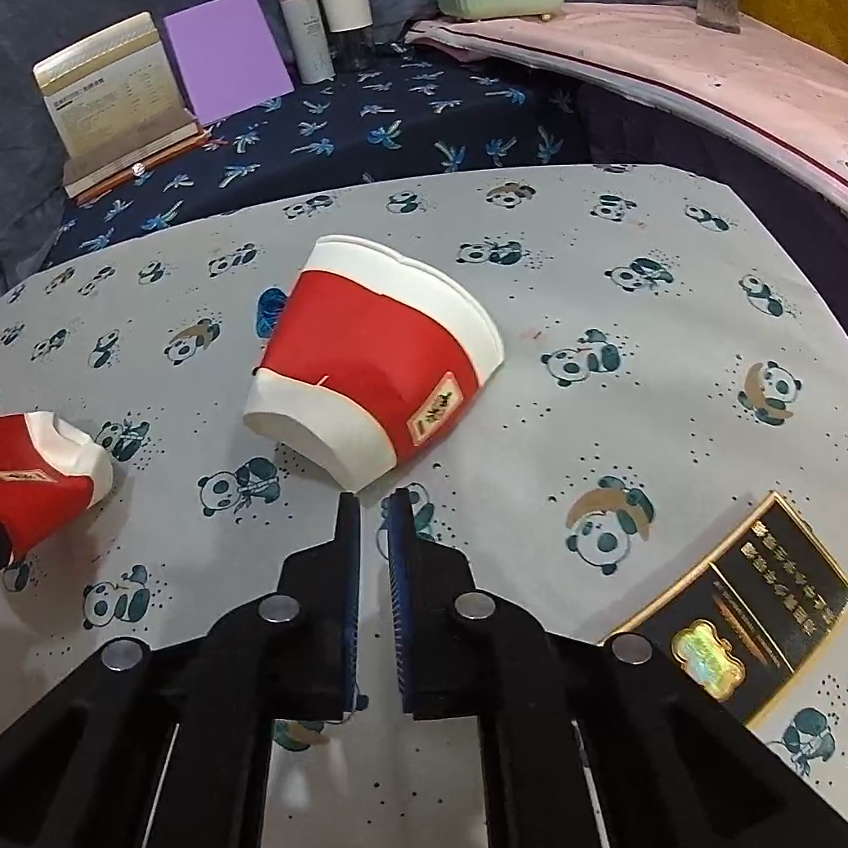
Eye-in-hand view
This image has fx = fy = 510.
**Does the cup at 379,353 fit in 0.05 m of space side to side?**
no

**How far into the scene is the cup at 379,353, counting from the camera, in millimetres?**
The cup at 379,353 sits about 179 mm away.

